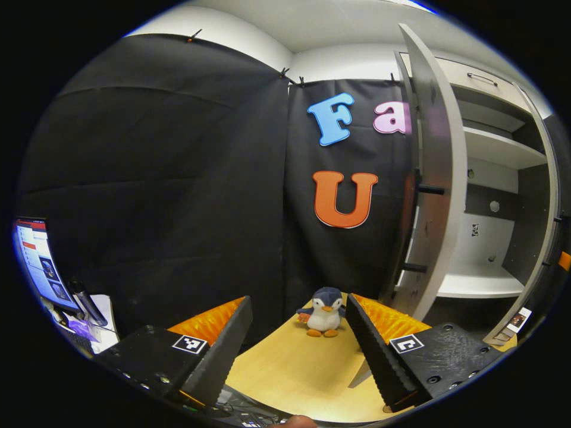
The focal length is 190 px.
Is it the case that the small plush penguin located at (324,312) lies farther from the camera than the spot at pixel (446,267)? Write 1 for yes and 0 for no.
1
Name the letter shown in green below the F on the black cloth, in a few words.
That letter is orange: U.
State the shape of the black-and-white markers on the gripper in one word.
Square
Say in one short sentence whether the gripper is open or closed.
The gripper is open.
